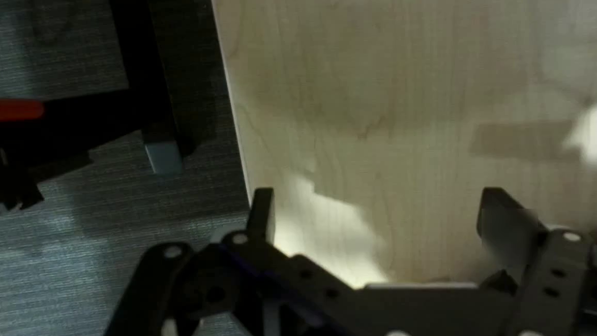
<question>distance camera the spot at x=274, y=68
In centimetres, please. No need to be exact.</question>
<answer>25 centimetres</answer>
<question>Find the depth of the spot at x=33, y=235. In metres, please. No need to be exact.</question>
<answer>1.11 metres</answer>
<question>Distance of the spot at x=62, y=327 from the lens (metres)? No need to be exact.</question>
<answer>1.19 metres</answer>
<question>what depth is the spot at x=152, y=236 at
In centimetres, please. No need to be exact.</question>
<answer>111 centimetres</answer>
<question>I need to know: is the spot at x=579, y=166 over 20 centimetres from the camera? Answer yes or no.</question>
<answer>yes</answer>
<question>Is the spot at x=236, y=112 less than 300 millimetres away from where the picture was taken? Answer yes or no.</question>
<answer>yes</answer>
